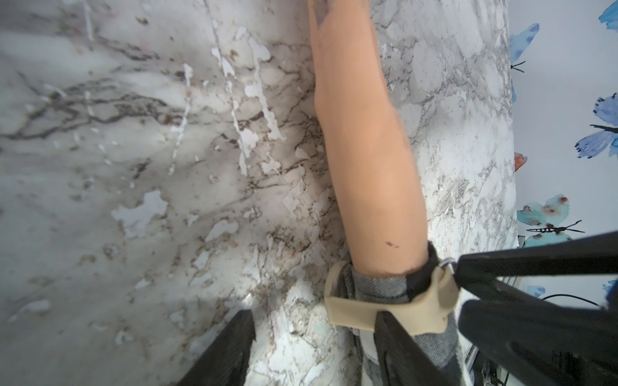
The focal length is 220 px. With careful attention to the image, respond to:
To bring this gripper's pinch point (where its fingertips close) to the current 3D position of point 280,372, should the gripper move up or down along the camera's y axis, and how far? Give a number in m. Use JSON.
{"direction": "down", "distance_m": 0.033}

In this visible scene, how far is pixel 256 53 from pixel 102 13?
52mm

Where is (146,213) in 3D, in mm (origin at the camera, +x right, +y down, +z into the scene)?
(-58, 6, 76)

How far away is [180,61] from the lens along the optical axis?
0.081 metres

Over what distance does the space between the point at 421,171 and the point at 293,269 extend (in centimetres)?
15.1

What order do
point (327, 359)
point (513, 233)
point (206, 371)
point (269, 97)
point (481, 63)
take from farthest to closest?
1. point (513, 233)
2. point (481, 63)
3. point (327, 359)
4. point (269, 97)
5. point (206, 371)

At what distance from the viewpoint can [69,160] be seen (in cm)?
6.4

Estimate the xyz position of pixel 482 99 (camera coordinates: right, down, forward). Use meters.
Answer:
(0.250, -0.134, 0.316)

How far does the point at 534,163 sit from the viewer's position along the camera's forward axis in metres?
0.480

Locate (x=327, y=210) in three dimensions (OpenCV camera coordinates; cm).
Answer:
(1.0, 0.8, 12.9)

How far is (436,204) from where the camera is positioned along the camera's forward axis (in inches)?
8.72

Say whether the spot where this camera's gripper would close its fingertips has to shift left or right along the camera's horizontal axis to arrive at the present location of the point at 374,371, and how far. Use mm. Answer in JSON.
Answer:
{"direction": "right", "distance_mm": 32}

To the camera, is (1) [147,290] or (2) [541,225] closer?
(1) [147,290]

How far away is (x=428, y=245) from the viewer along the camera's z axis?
10.8 centimetres

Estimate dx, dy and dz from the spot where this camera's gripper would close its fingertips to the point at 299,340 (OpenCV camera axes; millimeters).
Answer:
(-7, 22, 21)

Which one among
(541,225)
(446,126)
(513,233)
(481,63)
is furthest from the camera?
(541,225)

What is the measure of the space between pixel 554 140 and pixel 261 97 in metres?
0.635

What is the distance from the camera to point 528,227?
51.8cm

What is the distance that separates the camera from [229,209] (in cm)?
9.3

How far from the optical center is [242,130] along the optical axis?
3.79 inches

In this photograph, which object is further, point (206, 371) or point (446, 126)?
point (446, 126)

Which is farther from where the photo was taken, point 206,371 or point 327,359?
point 327,359

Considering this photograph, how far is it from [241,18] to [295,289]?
0.124 meters

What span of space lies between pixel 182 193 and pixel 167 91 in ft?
0.116

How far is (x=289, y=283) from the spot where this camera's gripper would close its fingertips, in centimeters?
2.2

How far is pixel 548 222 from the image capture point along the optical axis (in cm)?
49.0

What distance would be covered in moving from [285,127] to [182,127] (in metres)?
0.046
